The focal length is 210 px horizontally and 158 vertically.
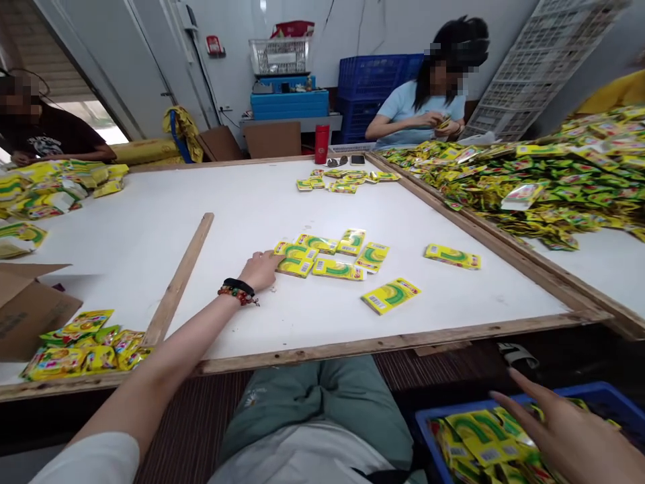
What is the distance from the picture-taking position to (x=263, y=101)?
72.91 inches

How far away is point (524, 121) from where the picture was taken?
2732 mm

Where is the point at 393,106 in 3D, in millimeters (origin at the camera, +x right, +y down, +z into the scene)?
(359, -935, 1159)

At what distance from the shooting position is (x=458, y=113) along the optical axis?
128.9 centimetres

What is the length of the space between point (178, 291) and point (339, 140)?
9.101 feet

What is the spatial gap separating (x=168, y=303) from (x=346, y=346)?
1.187ft

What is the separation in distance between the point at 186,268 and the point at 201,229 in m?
0.178

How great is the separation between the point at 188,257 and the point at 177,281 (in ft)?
0.303

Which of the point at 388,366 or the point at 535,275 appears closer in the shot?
the point at 535,275

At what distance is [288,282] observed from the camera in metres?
0.473

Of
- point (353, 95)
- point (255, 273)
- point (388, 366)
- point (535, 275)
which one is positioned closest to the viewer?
point (255, 273)

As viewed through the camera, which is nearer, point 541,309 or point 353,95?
point 541,309

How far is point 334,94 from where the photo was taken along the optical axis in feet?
8.312

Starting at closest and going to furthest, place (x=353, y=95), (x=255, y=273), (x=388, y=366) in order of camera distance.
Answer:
(x=255, y=273) → (x=388, y=366) → (x=353, y=95)

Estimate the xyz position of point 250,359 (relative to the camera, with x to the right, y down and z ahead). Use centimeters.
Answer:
(-11.7, 25.0, 32.3)

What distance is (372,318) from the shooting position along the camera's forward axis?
42.6 cm

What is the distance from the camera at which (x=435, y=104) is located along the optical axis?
3.795 feet

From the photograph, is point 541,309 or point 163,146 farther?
point 163,146

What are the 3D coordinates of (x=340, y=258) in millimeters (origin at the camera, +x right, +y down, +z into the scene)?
(42, 56, 536)

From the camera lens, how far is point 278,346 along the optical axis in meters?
0.364

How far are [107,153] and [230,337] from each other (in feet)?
5.057

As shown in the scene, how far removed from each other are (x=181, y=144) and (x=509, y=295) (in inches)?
95.73

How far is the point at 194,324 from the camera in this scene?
29.5 cm
